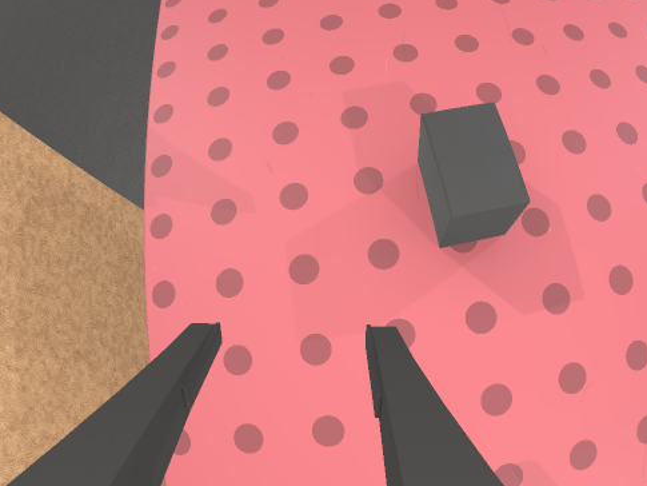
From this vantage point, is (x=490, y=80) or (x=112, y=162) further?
(x=112, y=162)

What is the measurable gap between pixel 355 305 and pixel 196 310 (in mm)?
73

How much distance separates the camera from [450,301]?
0.547ft

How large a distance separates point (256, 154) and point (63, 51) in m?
1.98

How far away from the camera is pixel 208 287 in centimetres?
18.7

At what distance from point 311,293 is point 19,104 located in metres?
2.05

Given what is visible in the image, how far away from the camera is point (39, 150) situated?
536mm

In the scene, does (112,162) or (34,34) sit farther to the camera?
(34,34)

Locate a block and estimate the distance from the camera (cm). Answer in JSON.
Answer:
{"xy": [470, 174], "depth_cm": 13.7}

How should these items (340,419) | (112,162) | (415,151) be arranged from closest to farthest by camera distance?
(340,419)
(415,151)
(112,162)

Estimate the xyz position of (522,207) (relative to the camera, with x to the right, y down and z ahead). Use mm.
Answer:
(71, -12, 137)

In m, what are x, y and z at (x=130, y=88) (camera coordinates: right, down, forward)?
(-0.720, -0.569, 1.368)

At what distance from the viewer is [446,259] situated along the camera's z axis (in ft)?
0.56

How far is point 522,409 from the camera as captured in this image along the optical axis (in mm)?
149

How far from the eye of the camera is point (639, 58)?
0.18 m

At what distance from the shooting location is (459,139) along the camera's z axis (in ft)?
0.47

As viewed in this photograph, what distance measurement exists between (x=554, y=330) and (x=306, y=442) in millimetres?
114

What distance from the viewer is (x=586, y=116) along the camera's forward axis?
0.18 meters
